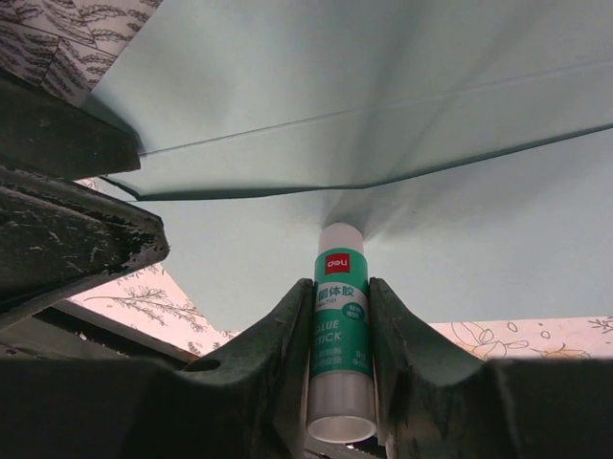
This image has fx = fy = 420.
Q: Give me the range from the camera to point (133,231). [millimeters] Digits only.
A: 108
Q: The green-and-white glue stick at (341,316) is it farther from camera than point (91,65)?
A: No.
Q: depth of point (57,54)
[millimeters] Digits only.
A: 146
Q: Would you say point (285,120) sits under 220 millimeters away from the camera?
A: Yes.
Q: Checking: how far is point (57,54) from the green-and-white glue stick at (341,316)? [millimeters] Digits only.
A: 129
